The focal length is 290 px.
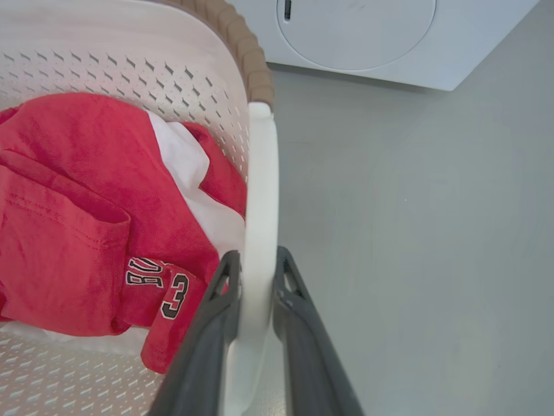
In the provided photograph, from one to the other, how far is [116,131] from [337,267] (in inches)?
7.62

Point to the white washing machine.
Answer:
(401,52)

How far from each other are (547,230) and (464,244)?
0.222ft

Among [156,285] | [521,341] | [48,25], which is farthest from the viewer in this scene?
[521,341]

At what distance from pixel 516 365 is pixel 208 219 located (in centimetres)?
26.4

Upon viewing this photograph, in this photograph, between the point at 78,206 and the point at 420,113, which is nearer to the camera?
the point at 78,206

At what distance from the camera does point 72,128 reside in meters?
0.16

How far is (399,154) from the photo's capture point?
253mm

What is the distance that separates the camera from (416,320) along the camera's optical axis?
9.36 inches

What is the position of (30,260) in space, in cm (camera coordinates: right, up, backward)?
(-14.5, -3.1, -15.1)

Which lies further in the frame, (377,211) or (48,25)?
(377,211)

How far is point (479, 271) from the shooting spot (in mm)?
240

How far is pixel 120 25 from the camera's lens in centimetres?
11.9

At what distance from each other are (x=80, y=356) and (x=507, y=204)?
352 mm

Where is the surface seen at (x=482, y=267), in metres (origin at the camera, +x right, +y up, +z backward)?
(0.166, -0.048, -0.241)

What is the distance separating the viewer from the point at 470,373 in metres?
0.23

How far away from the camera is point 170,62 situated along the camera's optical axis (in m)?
0.14

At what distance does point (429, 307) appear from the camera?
239mm
